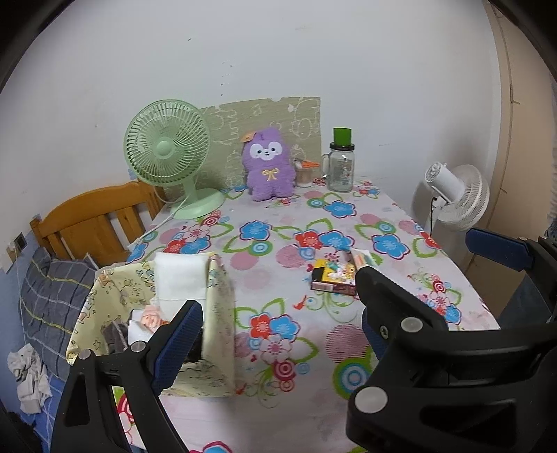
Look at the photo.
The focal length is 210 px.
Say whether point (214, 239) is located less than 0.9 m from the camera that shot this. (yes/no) yes
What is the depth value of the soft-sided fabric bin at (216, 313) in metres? 0.19 m
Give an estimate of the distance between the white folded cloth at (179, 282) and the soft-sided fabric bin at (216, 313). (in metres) 0.07 m
